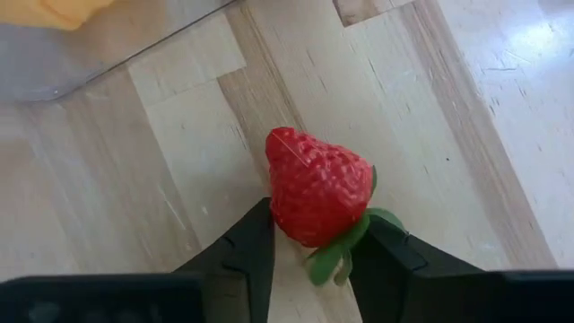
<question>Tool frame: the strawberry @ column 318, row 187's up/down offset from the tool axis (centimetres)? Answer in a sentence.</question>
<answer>Go 1.9 centimetres up.</answer>
